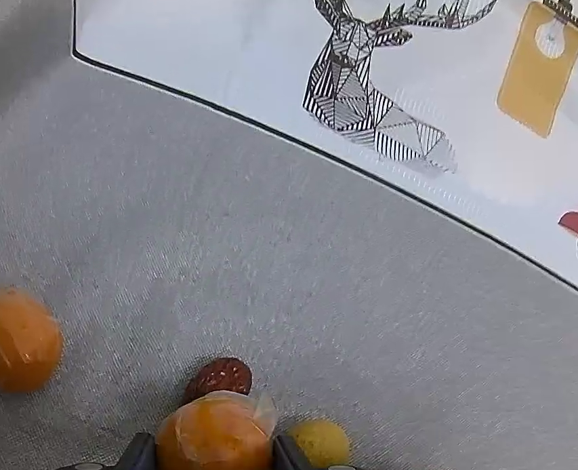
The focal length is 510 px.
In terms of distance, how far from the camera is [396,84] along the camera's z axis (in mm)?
377

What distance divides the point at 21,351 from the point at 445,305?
230 mm

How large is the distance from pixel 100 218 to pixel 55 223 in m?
0.023

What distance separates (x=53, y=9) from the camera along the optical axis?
0.230 metres

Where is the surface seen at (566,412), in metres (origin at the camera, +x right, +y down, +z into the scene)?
(0.187, 0.106, 0.281)

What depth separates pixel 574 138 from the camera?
396 mm

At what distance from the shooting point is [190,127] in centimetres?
29.1

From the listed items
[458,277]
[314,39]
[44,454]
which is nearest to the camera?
[44,454]

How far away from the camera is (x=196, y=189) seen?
26.6 centimetres

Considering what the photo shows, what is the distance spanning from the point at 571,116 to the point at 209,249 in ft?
1.138

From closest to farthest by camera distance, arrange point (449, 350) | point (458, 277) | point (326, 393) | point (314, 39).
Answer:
point (326, 393) < point (449, 350) < point (458, 277) < point (314, 39)

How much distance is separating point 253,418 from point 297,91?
0.259 metres

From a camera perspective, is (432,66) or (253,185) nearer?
(253,185)

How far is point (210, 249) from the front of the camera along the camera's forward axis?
24.8cm

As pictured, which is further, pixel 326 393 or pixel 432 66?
pixel 432 66

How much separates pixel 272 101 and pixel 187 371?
0.197 m

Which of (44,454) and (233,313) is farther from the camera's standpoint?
(233,313)

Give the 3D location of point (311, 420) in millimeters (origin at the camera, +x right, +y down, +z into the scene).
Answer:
(11, 77, 201)

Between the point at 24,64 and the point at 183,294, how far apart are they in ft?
0.491

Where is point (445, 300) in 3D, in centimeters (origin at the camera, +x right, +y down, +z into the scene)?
(9.5, 3.6, 29.2)

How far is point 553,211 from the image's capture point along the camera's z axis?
15.31 inches

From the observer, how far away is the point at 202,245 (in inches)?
9.73

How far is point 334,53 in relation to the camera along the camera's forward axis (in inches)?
14.53
